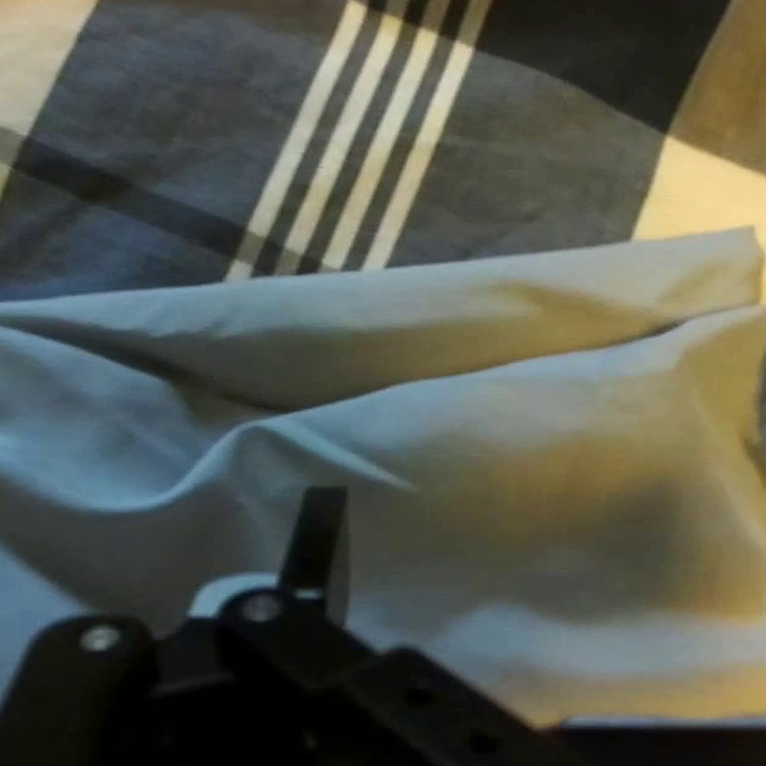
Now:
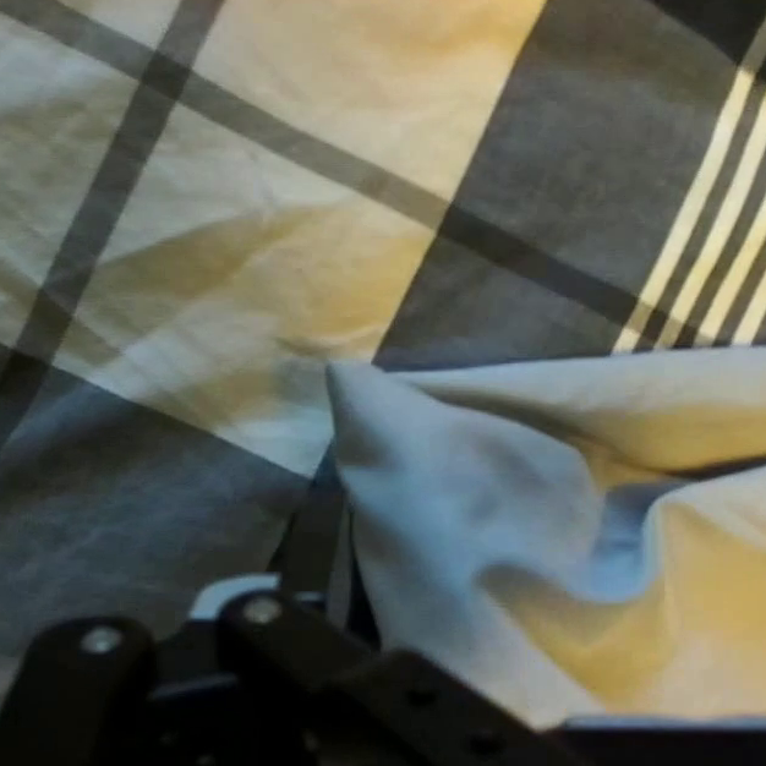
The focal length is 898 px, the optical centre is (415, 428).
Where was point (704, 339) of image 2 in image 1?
[327, 270]
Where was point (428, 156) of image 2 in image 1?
[2, 92]
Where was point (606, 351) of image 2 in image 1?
[204, 282]
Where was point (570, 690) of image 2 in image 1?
hidden
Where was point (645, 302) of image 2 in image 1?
[254, 233]
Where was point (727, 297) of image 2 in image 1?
[350, 226]
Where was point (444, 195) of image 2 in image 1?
[20, 130]
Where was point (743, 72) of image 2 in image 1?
[353, 1]
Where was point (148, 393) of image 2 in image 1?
out of view
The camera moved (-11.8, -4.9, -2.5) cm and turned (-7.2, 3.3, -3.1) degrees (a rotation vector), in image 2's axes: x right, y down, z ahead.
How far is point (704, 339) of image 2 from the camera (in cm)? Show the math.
In image 1: (327, 270)
Lens distortion: small
Corrected for the turn = (327, 270) rotated by (7.2, -3.3, 3.1) degrees = (283, 143)
Parallax in x = 283 - 704 = -421 px
Pixels from centre = 283 - 415 = -132 px
Depth = (focal length * move right - pixels from centre * move ahead) / parallax = (898 * (-11.8) - (-132) * (-2.5)) / (-421) = (-10596.4 - 330) / (-421) = -10926.4 / (-421) = 26.0 cm
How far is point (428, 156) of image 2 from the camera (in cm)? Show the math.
In image 1: (2, 92)
Lens distortion: small
Corrected for the turn = (2, 92) rotated by (7.2, -3.3, 3.1) degrees = (-66, -82)
Parallax in x = -66 - 428 = -494 px
Pixels from centre = -66 - 415 = -481 px
Depth = (focal length * move right - pixels from centre * move ahead) / parallax = (898 * (-11.8) - (-481) * (-2.5)) / (-494) = (-10596.4 - 1202.5) / (-494) = -11798.9 / (-494) = 23.9 cm
